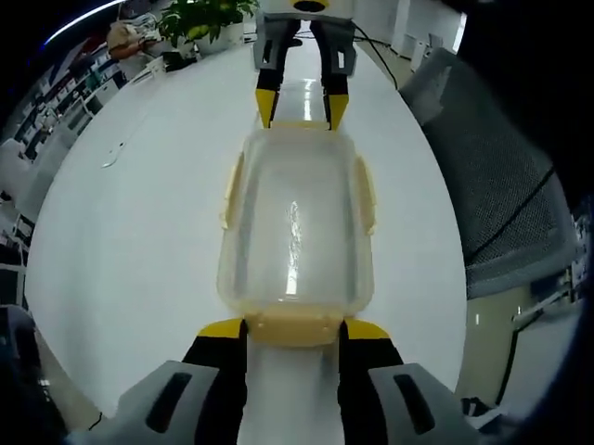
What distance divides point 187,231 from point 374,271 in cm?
19.2

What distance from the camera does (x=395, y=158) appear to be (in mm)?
226

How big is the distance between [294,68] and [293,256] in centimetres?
44.4

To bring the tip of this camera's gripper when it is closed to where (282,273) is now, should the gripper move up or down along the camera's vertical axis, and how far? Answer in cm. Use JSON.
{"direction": "up", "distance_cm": 1.9}

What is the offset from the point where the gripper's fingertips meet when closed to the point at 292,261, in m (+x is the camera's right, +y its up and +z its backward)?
(0.002, 0.027, -0.013)

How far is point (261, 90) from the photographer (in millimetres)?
153

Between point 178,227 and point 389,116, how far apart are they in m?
0.356

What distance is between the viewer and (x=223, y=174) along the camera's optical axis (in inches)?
8.46

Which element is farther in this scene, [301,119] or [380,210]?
[301,119]

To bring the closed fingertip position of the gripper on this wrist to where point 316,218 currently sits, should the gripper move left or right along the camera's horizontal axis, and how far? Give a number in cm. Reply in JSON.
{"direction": "right", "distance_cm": 2.0}

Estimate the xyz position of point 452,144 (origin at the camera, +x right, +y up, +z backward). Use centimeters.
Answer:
(27.6, 14.7, -23.3)

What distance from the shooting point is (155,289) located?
0.533 ft

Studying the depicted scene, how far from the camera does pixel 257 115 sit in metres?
0.260

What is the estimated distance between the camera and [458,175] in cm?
23.0

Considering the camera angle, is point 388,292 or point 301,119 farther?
point 301,119

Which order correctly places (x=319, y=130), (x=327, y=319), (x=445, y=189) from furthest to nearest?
(x=445, y=189)
(x=319, y=130)
(x=327, y=319)

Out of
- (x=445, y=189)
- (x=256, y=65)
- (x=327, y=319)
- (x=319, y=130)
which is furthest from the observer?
(x=445, y=189)

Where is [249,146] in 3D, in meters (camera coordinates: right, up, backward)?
(-0.043, 0.080, -0.176)

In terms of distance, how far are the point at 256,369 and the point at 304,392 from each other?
0.157ft

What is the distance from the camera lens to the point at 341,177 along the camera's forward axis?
0.531 feet

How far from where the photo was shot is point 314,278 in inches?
5.18

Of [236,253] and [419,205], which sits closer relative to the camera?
[236,253]

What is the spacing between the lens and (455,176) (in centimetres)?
23.8

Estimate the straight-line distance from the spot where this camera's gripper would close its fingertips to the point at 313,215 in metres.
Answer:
0.069

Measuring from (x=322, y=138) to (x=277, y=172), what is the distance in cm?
6.0

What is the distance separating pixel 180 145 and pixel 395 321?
35.3cm

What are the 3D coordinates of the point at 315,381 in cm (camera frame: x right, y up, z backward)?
(1.9, -13.3, -13.2)
